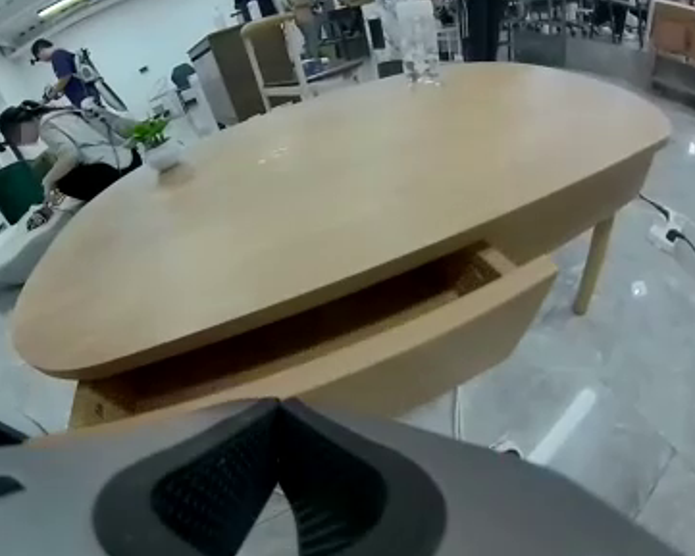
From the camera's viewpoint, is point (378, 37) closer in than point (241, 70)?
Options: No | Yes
No
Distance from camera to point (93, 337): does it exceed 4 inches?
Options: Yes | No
Yes
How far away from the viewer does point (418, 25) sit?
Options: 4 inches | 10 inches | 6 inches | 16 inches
16 inches
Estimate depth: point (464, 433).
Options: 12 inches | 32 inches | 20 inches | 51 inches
20 inches
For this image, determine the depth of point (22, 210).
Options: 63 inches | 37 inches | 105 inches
63 inches
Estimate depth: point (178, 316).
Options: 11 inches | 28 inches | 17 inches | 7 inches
7 inches
